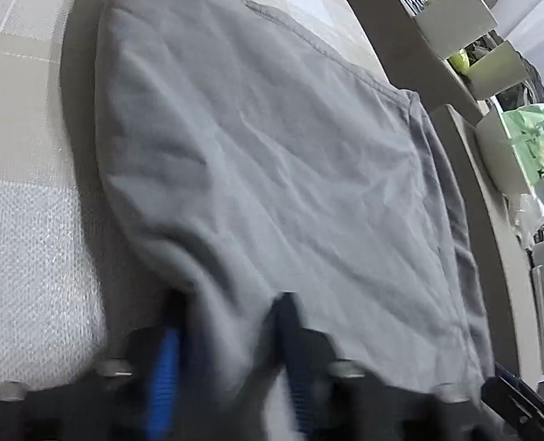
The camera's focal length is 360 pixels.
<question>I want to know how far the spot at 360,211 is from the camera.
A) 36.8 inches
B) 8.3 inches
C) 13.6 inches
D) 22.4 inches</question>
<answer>B) 8.3 inches</answer>
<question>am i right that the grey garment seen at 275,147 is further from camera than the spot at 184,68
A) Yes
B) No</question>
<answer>A) Yes</answer>
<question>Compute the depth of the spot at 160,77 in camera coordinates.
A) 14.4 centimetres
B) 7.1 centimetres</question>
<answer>A) 14.4 centimetres</answer>
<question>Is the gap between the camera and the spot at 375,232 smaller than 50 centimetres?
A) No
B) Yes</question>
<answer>B) Yes</answer>
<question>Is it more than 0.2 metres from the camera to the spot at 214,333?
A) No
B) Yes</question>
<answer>A) No</answer>
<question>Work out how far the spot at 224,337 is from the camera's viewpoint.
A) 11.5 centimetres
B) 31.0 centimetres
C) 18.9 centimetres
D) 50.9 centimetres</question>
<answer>A) 11.5 centimetres</answer>
